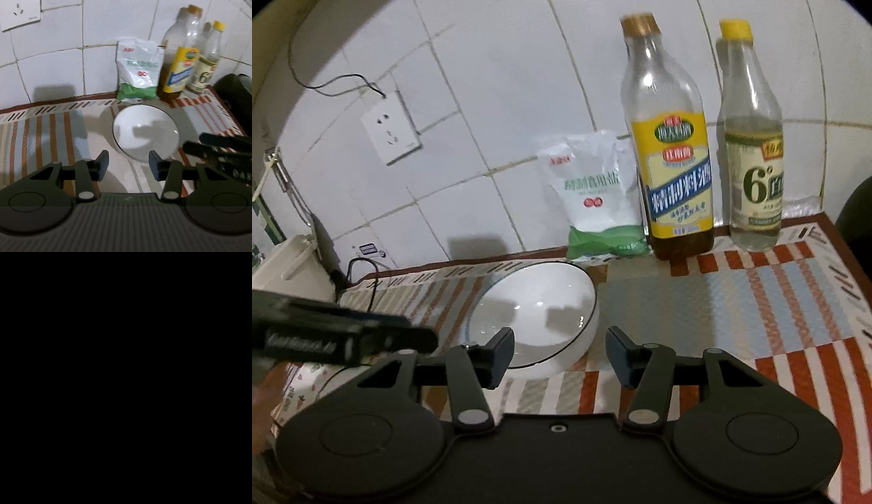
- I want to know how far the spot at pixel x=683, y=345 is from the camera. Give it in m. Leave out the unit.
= 0.229
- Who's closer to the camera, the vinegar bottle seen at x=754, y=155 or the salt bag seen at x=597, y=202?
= vinegar bottle
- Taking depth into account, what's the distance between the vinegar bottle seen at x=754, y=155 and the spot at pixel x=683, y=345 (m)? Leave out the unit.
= 0.192
